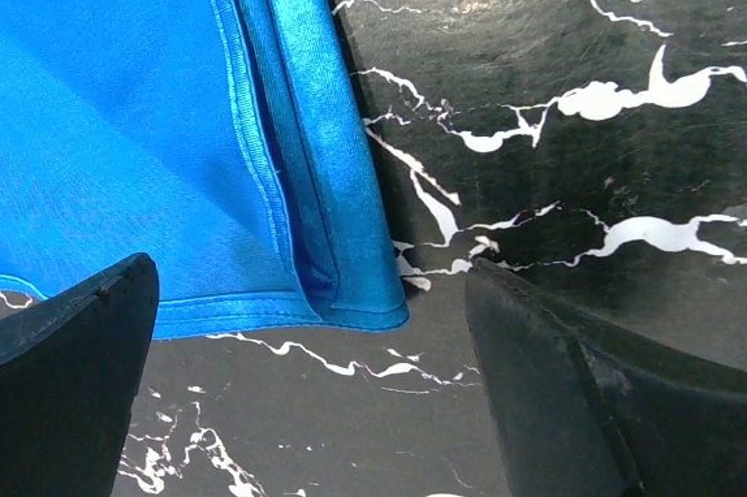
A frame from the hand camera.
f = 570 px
Q1. Whether the cloth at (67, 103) is to the gripper's right.
A1. No.

Q2. If we only count the gripper's forward direction, how far is the cloth from the fingertips? Measure in millimeters.
A2. 61 millimeters.

